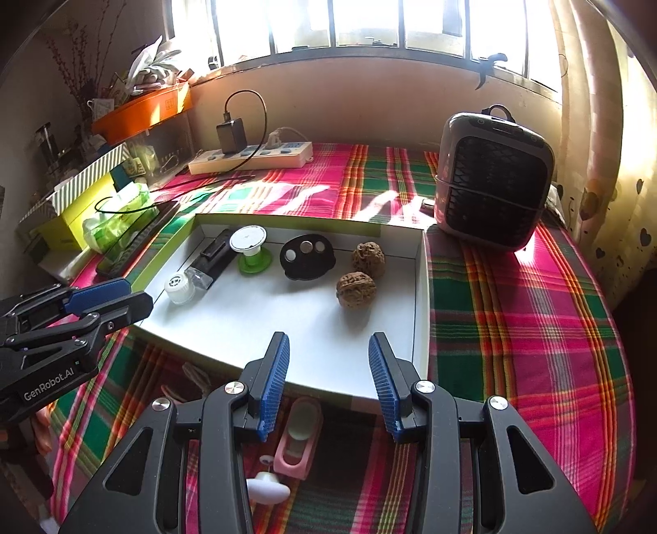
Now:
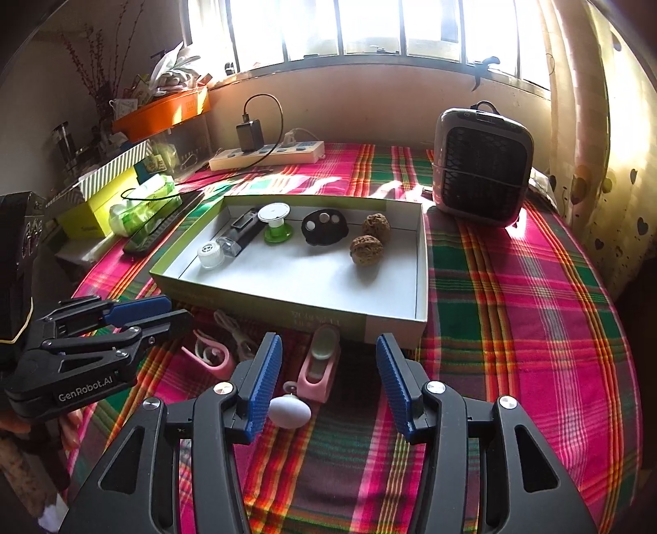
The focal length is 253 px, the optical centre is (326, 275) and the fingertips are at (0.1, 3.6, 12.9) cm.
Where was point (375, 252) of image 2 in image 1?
[366, 295]
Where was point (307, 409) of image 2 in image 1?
[285, 489]
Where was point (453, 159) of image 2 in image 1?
[462, 174]
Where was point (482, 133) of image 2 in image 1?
[498, 145]
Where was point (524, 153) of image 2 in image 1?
[544, 171]
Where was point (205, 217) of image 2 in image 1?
[174, 240]
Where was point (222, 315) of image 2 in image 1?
[191, 370]
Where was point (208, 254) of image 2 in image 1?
[176, 289]
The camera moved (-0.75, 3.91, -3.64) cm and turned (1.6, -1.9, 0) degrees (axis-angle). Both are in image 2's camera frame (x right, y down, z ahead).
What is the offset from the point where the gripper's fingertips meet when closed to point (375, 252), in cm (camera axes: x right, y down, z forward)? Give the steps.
In image 1: (366, 295)
Lens distortion: small
Corrected for the turn = (366, 295) rotated by (-1.6, 1.9, 0) degrees = (375, 302)
Disparity in y = 302 - 252 = 50 px
Pixels from centre = 302 - 275 = 27 px
Depth = (focal length * move down - pixels from centre * move ahead) / disparity = (253 * 3.91 - 27 * (-3.64)) / 50 = (989.23 - (-98.28)) / 50 = 1087.51 / 50 = 21.8 cm
Right of the camera = (x - centre x) * depth / focal length = (375 - 326) * 21.8 / 253 = 4.2 cm
Down from the camera = (y - centre y) * depth / focal length = (252 - 275) * 21.8 / 253 = -2.0 cm
Offset = (right, down, depth) - fingertips = (4.2, -2.0, 21.8) - (0.1, 3.6, 12.9) = (4.1, -5.6, 8.9) cm
Between the fingers? no
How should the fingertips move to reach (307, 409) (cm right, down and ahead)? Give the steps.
In image 1: (285, 489)
Lens distortion: too large to triangulate
Estimated depth ~ 12.9 cm
Right of the camera ~ -1.1 cm
Down from the camera ~ 7.6 cm
Offset = (right, down, depth) - fingertips = (-1.1, 7.6, 12.9) - (0.1, 3.6, 12.9) = (-1.2, 4.0, 0.0) cm
Between the fingers? no
